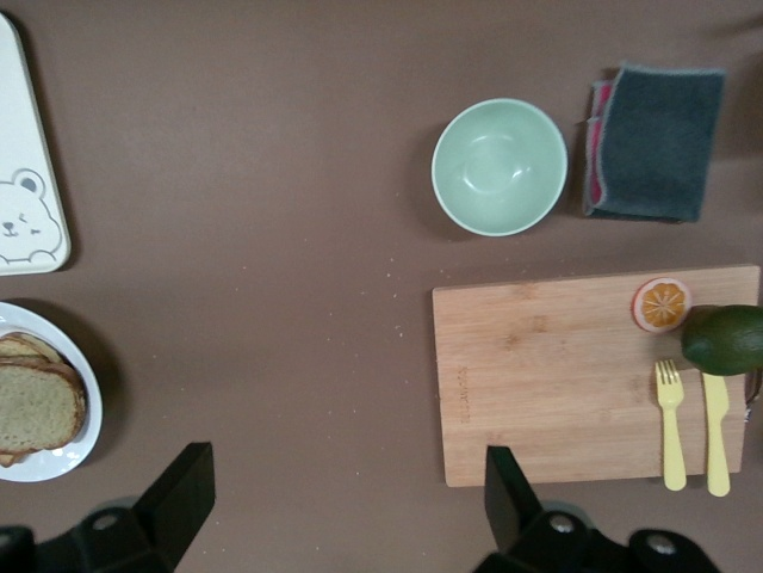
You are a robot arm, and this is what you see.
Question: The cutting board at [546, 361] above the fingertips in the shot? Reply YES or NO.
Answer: YES

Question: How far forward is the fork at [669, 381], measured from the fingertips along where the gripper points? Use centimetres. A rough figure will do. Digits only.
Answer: 31

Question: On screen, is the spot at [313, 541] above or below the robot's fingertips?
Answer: below

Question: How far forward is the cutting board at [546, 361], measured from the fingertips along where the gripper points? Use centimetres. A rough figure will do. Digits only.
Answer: 32

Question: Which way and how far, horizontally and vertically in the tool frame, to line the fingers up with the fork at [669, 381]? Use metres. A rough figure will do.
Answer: right 0.31, down 0.07

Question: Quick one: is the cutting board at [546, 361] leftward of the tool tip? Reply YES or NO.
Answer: NO

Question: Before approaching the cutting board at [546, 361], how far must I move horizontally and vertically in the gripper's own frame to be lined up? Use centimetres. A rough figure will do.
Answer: right 19, down 6

